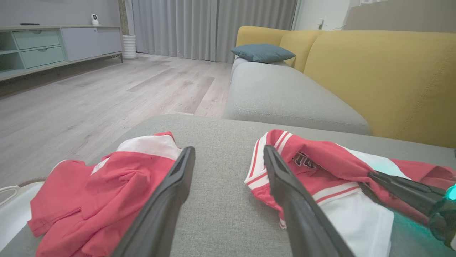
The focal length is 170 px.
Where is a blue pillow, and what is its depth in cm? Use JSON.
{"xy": [263, 52], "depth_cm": 160.0}
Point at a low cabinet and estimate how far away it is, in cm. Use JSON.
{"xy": [53, 42], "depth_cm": 155.8}
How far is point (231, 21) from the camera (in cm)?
323.5
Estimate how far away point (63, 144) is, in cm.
88.8
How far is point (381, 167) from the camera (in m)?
0.279
